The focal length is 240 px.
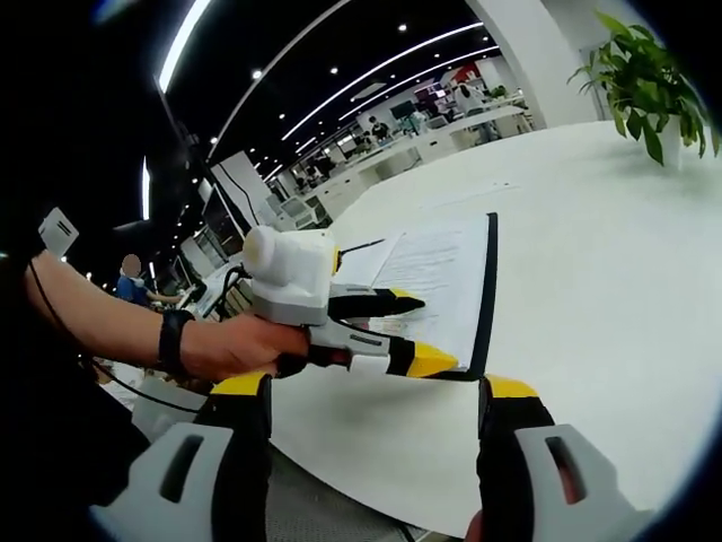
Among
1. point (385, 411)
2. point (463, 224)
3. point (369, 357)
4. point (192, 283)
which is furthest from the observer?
point (192, 283)

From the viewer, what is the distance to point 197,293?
76.6cm

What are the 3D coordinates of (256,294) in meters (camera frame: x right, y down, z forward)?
(-0.091, 0.014, 0.176)

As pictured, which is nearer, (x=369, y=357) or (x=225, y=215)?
(x=369, y=357)

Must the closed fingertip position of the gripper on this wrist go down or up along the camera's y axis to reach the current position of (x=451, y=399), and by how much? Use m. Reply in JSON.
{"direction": "down", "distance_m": 0.049}

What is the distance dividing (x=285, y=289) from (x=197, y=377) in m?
0.136

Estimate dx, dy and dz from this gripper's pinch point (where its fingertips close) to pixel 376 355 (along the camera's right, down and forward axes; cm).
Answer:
(0.1, 0.1, 5.9)

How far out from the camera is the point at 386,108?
509.0 cm

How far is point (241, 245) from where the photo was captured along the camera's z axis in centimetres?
65.5

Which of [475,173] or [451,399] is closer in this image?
[451,399]

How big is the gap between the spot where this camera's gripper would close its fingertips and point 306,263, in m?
0.100

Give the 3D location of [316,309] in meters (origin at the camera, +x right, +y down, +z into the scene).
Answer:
(-0.041, 0.025, 0.178)

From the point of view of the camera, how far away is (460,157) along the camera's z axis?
0.850 m

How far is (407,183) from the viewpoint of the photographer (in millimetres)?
905

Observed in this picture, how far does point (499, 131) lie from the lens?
3.514 metres

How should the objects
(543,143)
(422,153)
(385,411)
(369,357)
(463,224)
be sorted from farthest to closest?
(422,153) > (543,143) > (463,224) > (385,411) > (369,357)

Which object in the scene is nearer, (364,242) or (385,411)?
(385,411)

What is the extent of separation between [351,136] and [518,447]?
246.92 inches

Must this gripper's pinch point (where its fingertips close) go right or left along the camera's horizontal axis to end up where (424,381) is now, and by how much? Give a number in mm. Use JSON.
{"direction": "right", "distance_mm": 51}

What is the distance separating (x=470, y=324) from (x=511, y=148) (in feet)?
2.533

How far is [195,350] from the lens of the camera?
165 millimetres

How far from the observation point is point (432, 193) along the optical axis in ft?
2.144

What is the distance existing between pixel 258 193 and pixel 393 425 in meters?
4.979

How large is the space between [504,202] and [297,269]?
41.7 cm

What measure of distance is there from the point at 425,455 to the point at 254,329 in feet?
0.590

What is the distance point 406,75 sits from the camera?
4579mm

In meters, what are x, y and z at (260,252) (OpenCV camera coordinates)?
(-0.077, -0.017, 0.154)
